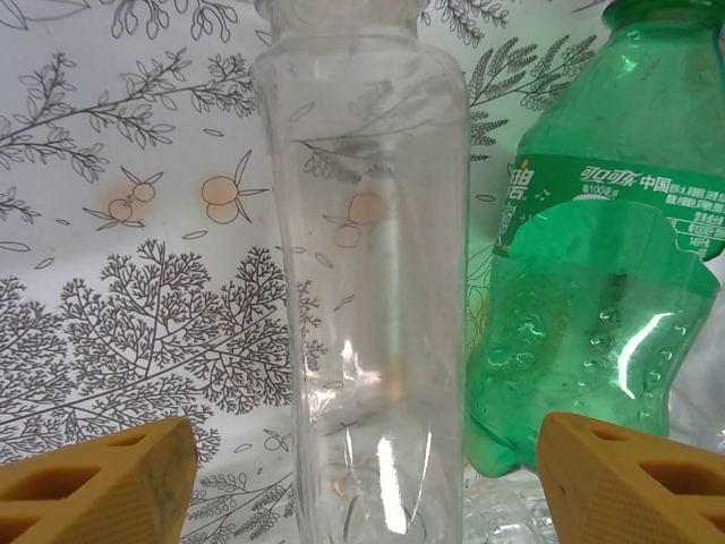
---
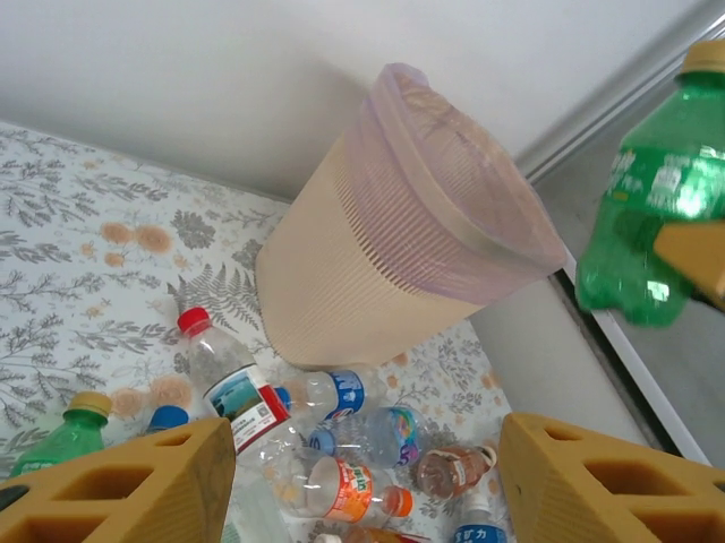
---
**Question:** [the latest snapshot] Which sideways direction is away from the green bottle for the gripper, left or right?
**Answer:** right

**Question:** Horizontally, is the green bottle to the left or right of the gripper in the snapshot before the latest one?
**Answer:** right

